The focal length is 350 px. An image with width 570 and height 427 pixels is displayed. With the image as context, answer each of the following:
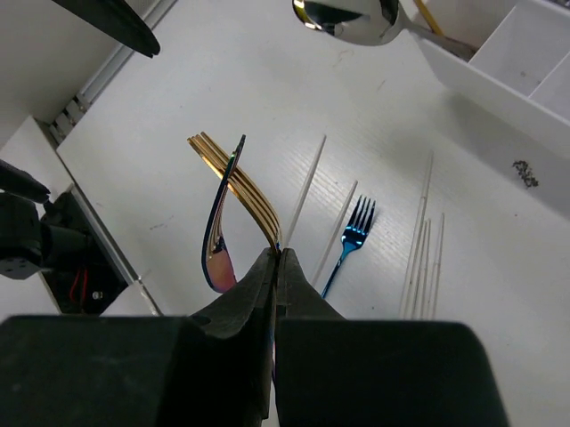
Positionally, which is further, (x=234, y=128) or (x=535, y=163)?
(x=234, y=128)

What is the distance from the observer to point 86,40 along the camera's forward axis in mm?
584

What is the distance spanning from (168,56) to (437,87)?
0.393 m

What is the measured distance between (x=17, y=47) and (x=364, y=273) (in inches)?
24.46

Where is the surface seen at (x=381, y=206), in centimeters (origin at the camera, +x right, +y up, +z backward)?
(9.3, 0.4, -36.6)

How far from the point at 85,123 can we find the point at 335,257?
470 millimetres

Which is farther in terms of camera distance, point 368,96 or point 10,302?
point 10,302

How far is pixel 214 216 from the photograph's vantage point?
0.440 ft

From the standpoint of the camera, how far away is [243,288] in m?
0.097

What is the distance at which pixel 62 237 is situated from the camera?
1.482ft

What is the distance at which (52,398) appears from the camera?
1.15 inches

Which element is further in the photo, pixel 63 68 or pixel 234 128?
pixel 63 68

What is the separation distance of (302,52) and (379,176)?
7.79 inches

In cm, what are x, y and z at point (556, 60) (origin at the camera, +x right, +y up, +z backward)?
(17.2, 9.8, -22.6)

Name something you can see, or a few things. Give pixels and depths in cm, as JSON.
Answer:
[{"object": "white divided tub", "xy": [512, 67], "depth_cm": 24.5}, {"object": "blue fork", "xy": [350, 238], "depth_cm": 36.8}, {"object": "table among pale chopsticks", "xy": [306, 189], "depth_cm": 40.0}, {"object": "silver spoon", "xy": [349, 16], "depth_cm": 21.5}]

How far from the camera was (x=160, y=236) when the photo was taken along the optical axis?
46.0cm

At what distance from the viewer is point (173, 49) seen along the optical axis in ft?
1.737

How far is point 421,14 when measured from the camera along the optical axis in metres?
0.247
